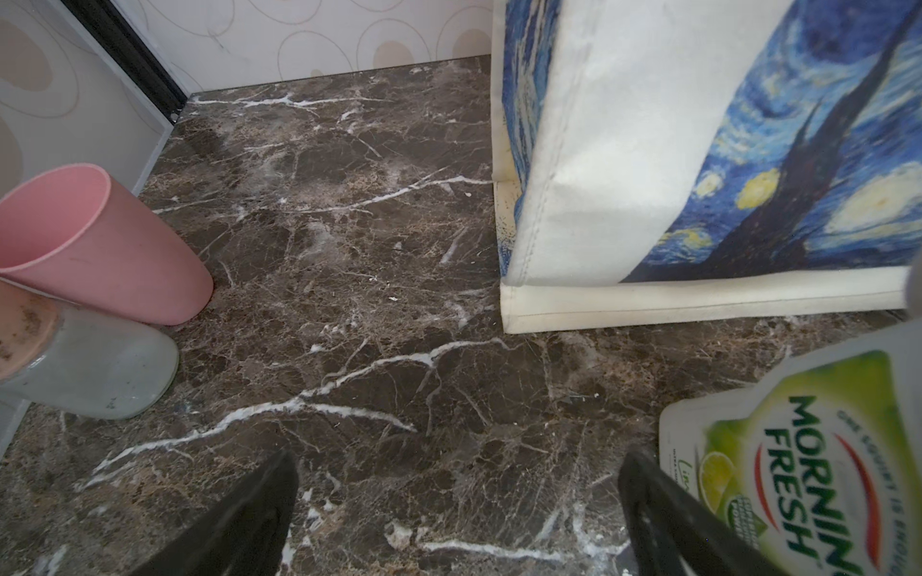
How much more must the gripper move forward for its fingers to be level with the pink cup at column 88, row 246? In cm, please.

Roughly 11.5 centimeters.

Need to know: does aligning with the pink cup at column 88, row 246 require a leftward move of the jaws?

Yes.

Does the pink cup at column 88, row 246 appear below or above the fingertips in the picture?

Above.

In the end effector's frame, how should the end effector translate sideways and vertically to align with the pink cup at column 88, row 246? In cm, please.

Left 21.5 centimeters, up 2.3 centimeters.

